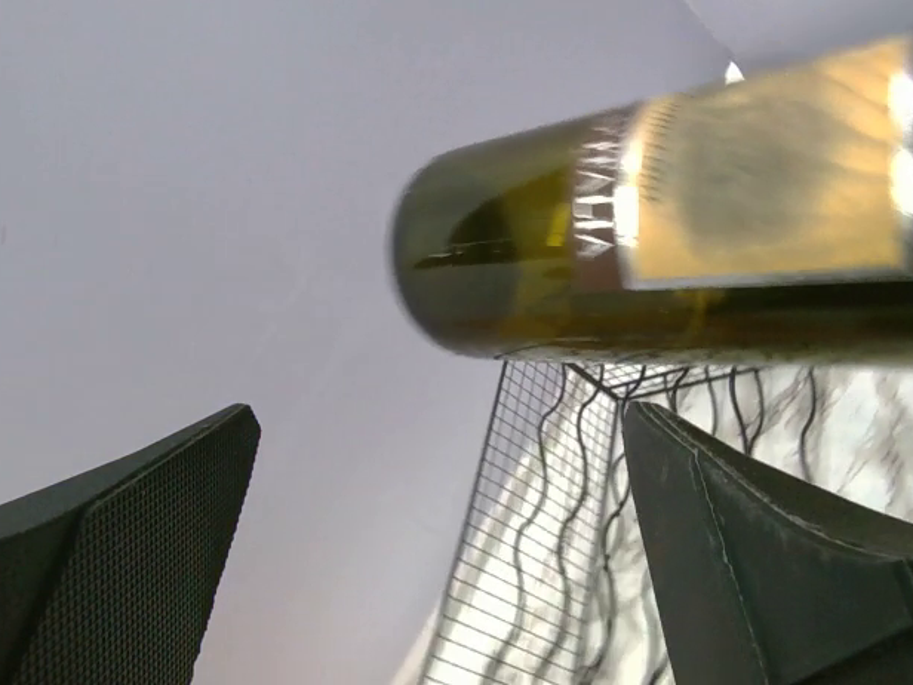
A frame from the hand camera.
Q: Should you shift left or right to be lined up with the bottle?
A: right
Q: find the forward offset of the bottle from the fingertips along the gripper's pointing direction
A: about 2.1 cm
